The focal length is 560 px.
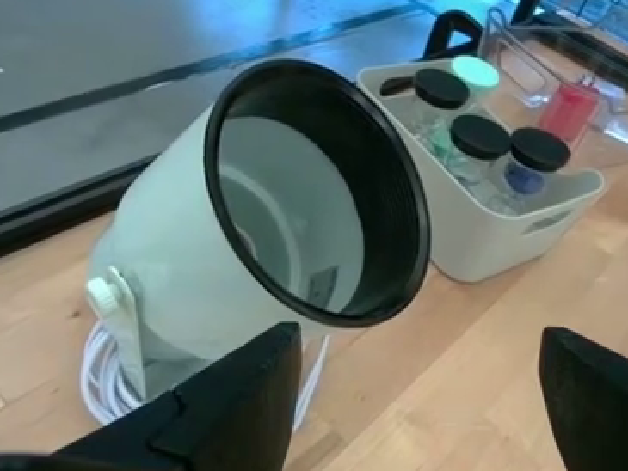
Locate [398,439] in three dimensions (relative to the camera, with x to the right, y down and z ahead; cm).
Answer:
(5.1, 12.3, 33.0)

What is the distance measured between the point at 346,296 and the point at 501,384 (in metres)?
0.171

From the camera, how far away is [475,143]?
0.388 m

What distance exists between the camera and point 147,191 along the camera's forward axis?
0.749 ft

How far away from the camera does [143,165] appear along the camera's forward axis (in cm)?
43.4

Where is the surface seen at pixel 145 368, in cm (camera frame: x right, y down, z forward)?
(-8.2, 6.6, 28.1)

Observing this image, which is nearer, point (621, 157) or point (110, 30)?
point (621, 157)

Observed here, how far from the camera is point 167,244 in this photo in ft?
0.700

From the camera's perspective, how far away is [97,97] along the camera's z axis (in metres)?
1.890

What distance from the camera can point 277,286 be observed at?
190mm

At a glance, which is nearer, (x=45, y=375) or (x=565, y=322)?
(x=45, y=375)

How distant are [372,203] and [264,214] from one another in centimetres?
7.0

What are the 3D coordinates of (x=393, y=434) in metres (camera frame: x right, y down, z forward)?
(0.048, 0.121, 0.332)

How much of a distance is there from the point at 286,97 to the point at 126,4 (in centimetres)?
241.3

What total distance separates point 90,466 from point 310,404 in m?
0.309

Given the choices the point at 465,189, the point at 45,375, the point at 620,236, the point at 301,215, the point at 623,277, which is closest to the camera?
the point at 301,215

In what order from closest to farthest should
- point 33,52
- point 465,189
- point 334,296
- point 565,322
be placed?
1. point 334,296
2. point 465,189
3. point 565,322
4. point 33,52

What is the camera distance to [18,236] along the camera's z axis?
1.241 ft

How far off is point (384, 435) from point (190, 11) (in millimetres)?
2409

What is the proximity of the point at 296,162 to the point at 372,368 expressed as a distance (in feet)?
0.513

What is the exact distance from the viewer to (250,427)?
76mm

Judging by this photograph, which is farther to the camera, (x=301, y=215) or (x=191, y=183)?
(x=301, y=215)

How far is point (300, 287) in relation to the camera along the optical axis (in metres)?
0.304
